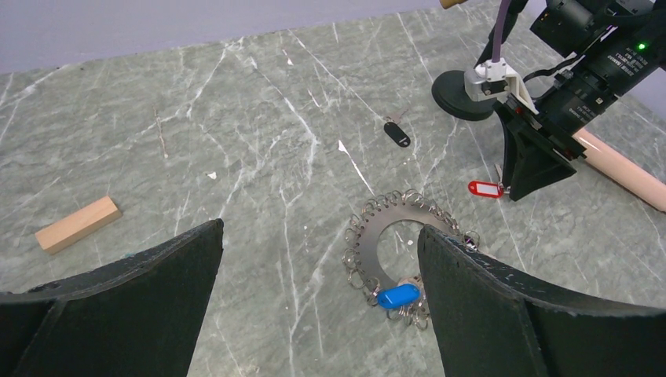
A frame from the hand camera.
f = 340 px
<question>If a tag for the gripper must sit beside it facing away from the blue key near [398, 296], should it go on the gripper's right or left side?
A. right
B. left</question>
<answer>B.</answer>
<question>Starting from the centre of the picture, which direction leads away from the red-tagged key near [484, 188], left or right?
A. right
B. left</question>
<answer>B.</answer>
